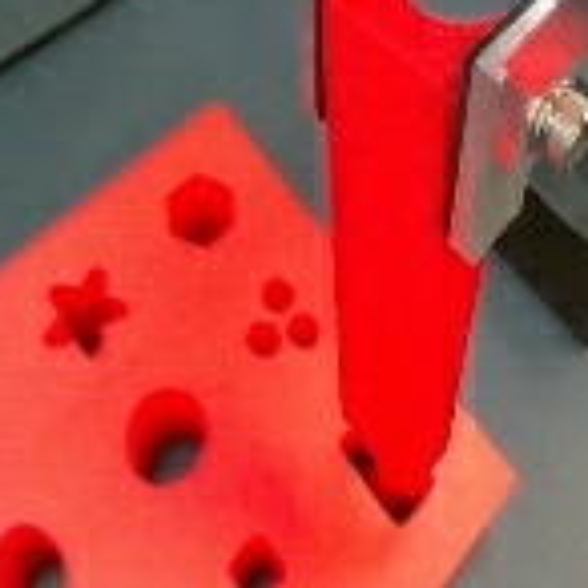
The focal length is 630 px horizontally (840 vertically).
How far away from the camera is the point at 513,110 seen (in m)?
0.100

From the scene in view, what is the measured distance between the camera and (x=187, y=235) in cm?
36.1

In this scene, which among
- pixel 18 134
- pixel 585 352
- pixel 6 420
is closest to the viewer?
pixel 6 420

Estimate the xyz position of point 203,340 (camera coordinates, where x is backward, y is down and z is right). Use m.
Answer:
(-0.308, 0.016, -0.042)

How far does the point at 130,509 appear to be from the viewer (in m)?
0.278

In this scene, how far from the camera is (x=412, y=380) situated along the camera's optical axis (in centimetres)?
17.9

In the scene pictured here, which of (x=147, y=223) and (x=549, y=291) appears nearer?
(x=147, y=223)

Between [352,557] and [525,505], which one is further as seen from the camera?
[525,505]

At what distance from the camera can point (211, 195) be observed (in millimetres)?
352

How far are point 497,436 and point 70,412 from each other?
0.217 meters

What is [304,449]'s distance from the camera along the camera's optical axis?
28.8cm

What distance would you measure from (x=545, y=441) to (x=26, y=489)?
259mm

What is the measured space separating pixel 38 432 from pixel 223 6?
27.4 centimetres

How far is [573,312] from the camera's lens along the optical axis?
0.356 meters

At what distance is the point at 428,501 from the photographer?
28.0 centimetres

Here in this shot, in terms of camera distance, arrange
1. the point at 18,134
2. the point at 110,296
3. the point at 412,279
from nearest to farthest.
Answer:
the point at 412,279 < the point at 110,296 < the point at 18,134

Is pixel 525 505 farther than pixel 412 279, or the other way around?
pixel 525 505

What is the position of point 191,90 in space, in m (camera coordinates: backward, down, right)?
(-0.431, -0.103, -0.068)

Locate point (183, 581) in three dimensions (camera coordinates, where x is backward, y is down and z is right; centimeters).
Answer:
(-26.7, 8.9, -4.5)

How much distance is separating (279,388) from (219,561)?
0.063 metres

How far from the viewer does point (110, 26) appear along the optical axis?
17.83 inches

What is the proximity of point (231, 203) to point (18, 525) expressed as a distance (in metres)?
0.152

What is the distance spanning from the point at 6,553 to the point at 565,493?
271 mm
